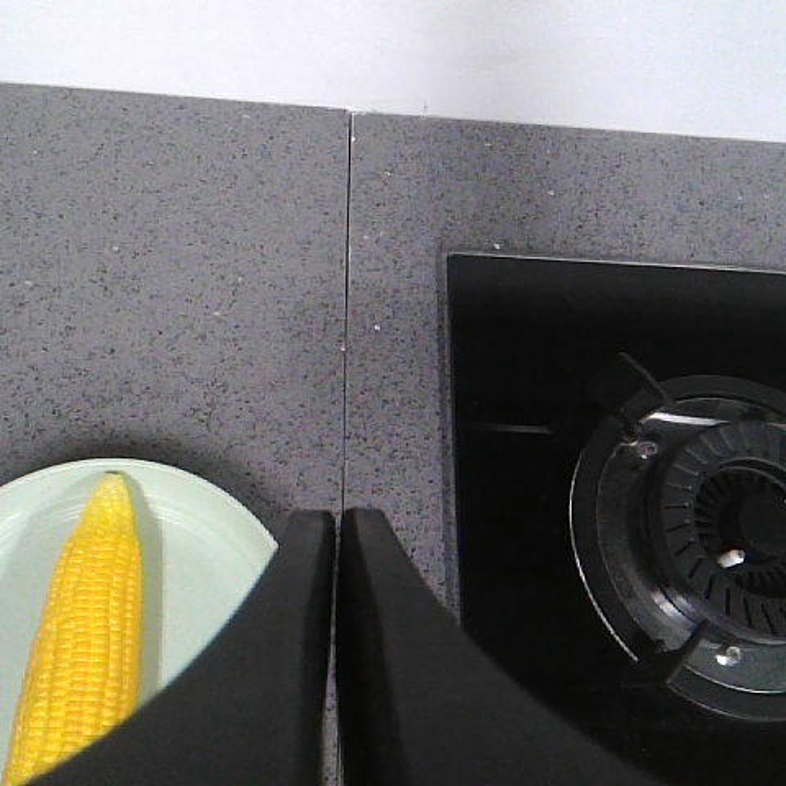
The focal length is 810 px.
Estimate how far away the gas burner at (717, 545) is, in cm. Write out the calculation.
Real span ≈ 17.3 cm
Opposite edges: (717, 377), (717, 711)
Apparent span = 711 − 377 = 334 px
Distance = focal length × real span / apparent span = 810 × 17.3 / 334 = 42.0 cm
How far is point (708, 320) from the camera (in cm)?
48.1
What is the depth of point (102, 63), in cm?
49.6
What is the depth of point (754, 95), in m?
0.509
